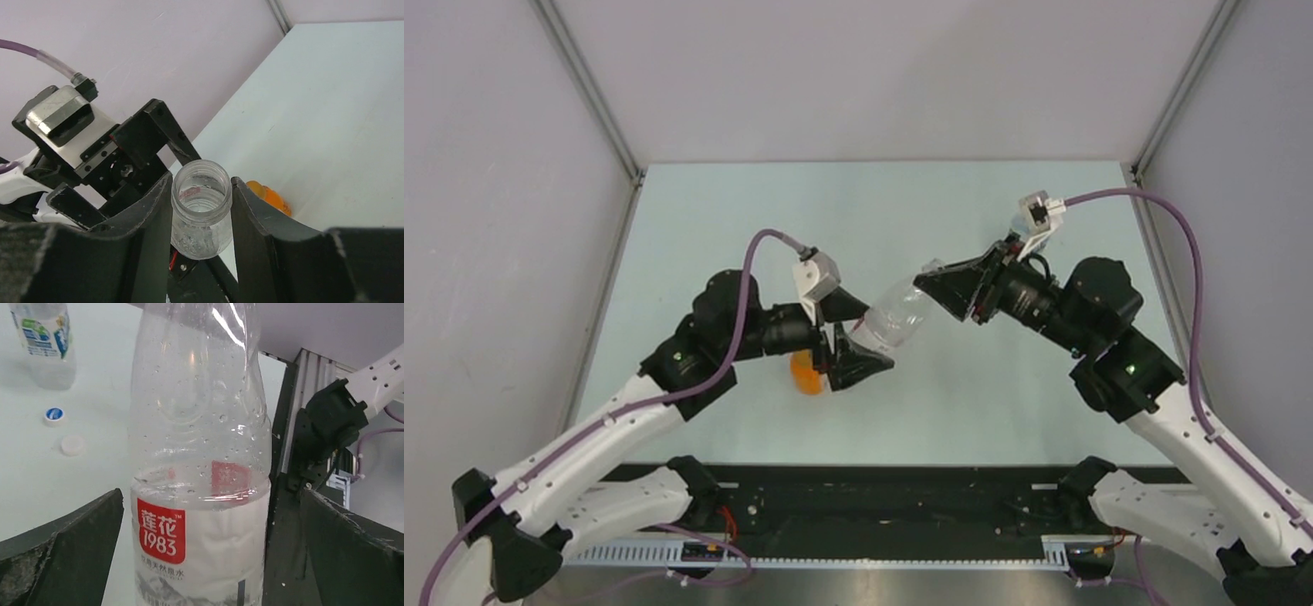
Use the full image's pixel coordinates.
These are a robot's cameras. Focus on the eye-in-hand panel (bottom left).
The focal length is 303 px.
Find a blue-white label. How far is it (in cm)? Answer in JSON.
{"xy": [42, 327], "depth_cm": 42.2}
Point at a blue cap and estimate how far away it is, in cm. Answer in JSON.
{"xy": [54, 415], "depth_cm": 47.7}
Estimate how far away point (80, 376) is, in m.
0.547
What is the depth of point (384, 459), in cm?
60.4
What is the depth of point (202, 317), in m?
0.104
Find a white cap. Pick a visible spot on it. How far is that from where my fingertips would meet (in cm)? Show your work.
Where the fingertips would meet: at (210, 497), depth ≈ 14.9 cm
White cap: at (72, 445), depth ≈ 46.7 cm
Forward = object depth − fingertip depth = 46.7 − 14.9 = 31.8 cm
Right of the fingertips ≈ -21.9 cm
Down from the fingertips ≈ -4.2 cm
Straight-line distance = √(forward² + right² + down²) = √(31.8² + (-21.9)² + (-4.2)²) = 38.8 cm
